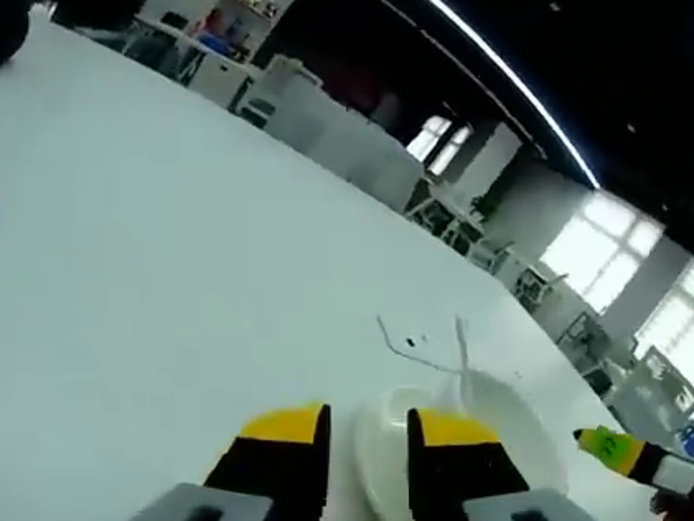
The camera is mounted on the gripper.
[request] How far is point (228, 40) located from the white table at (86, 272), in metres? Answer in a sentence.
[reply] The estimated distance from the white table at (86, 272) to point (228, 40) is 3.653 m.
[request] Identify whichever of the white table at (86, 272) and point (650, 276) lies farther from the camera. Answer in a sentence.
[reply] Between the white table at (86, 272) and point (650, 276), the object deeper in the scene is point (650, 276).
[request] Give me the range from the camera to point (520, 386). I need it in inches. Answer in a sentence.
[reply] Seen from the camera, point (520, 386) lies at a depth of 16.7 in.
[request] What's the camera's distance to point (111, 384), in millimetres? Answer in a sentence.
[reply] Point (111, 384) has a depth from the camera of 126 mm.
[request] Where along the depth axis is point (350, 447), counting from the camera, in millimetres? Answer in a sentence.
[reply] In this image, the depth of point (350, 447) is roughly 187 mm.
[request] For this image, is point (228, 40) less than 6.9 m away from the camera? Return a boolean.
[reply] true
